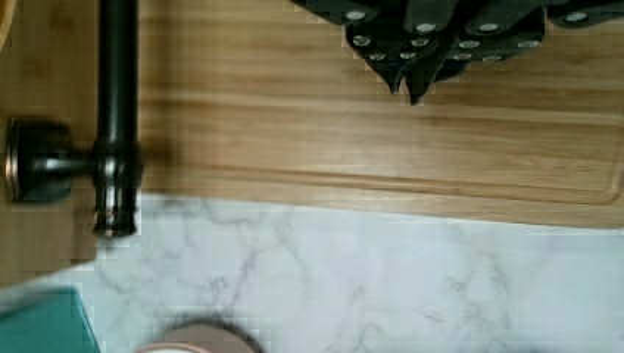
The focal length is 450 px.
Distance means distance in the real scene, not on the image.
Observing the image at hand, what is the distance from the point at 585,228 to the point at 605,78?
0.321 ft

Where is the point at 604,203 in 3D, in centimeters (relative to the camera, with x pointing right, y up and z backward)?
(18.5, -2.1, -29.6)

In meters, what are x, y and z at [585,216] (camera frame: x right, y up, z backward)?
(0.174, -0.030, -0.299)

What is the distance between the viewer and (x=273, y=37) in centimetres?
32.5

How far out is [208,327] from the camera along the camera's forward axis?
33.6 cm

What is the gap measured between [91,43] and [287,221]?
0.623 ft

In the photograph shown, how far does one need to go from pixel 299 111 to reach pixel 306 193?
60 millimetres

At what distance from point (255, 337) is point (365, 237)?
0.385 feet

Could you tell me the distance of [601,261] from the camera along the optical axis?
1.010 feet

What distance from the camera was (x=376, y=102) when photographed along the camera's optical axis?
31.7 cm

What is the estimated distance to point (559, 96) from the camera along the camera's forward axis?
29.6cm

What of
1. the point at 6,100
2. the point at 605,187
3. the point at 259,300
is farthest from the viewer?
the point at 259,300

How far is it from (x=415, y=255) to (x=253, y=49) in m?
0.189

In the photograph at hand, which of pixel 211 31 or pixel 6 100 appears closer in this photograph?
pixel 6 100

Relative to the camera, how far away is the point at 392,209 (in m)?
0.321

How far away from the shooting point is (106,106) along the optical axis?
0.264m

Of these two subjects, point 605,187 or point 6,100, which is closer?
point 6,100

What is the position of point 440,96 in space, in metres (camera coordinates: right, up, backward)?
(0.083, 0.051, -0.310)

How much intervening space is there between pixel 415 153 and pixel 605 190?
12.3cm

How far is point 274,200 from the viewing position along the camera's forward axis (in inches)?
13.13

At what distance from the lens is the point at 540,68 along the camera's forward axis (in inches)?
11.71

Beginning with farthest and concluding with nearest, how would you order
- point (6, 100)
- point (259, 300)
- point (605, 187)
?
point (259, 300), point (605, 187), point (6, 100)
